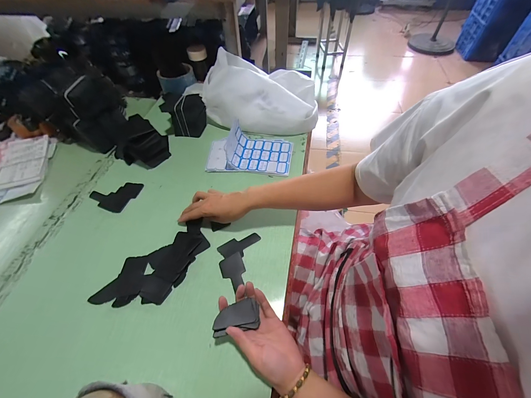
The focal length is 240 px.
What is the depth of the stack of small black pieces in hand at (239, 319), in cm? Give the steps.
Endpoints: (213, 322), (259, 312)
Real size ≈ 7.5 cm
Apparent size = √((259 - 213)² + (322 - 312)²) = 47 px
Depth = focal length · real size / apparent size = 240 · 7.5 / 47 = 38.3 cm
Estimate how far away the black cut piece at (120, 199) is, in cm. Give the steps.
Endpoints: (90, 198), (143, 185)
Real size ≈ 13.1 cm
Apparent size = √((143 - 90)² + (198 - 185)²) = 55 px
Depth = focal length · real size / apparent size = 240 · 13.1 / 55 = 57.2 cm
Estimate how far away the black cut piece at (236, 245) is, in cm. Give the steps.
Endpoints: (217, 250), (260, 238)
Real size ≈ 9.3 cm
Apparent size = √((260 - 217)² + (250 - 238)²) = 45 px
Depth = focal length · real size / apparent size = 240 · 9.3 / 45 = 49.6 cm
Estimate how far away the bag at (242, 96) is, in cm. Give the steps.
Endpoints: (188, 87), (314, 128)
Real size ≈ 39.0 cm
Apparent size = √((314 - 188)² + (128 - 87)²) = 133 px
Depth = focal length · real size / apparent size = 240 · 39.0 / 133 = 70.4 cm
